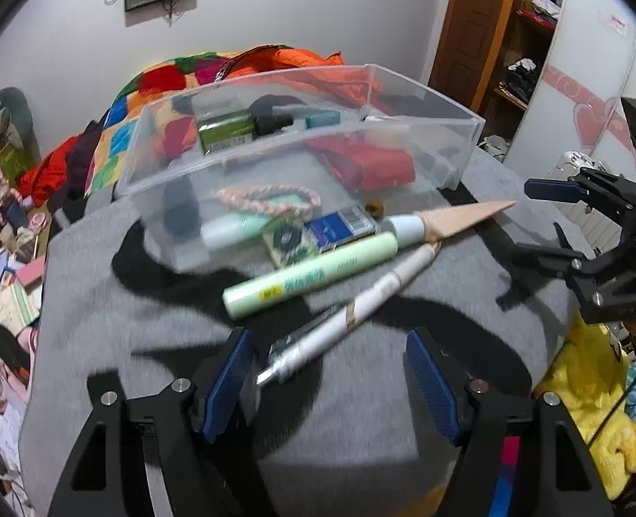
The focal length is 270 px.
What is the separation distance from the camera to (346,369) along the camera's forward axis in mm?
123

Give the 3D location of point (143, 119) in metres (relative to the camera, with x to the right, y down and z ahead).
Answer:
(-0.143, -0.113, 0.164)

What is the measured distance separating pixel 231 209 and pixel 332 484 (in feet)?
0.490

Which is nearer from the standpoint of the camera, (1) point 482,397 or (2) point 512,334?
(1) point 482,397

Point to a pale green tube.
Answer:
(312, 277)

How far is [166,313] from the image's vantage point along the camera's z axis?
139mm

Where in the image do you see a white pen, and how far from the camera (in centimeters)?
(352, 311), 13.4 centimeters

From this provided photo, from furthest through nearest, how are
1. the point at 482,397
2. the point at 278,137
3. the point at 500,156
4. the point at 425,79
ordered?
the point at 425,79
the point at 500,156
the point at 278,137
the point at 482,397

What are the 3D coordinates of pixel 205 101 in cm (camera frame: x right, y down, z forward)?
(-11.0, -15.1, 21.1)

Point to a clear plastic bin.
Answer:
(295, 172)

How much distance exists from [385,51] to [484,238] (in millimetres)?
2222

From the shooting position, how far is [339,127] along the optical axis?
13.5 cm

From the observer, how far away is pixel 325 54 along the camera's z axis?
1.513 m

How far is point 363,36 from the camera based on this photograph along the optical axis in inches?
57.75

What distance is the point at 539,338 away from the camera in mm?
128

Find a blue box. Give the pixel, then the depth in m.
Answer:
(339, 226), 0.178 m

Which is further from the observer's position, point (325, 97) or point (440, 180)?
point (325, 97)

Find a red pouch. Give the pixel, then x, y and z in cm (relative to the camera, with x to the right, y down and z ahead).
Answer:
(374, 165), at (3.7, -6.2, 16.9)

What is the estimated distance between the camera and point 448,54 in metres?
1.563

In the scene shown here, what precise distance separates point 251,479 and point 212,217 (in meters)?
0.136

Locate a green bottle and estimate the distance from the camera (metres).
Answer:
[225,130], 0.216 metres

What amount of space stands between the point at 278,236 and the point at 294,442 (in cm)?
11.5

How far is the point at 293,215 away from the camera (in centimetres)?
17.0
